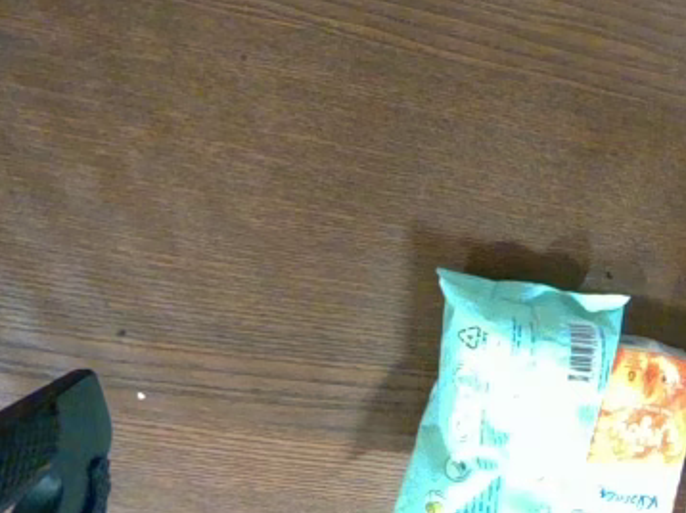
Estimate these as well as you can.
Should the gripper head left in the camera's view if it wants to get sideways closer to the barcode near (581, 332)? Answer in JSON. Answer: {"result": "no"}
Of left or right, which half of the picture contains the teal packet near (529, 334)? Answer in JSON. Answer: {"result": "right"}
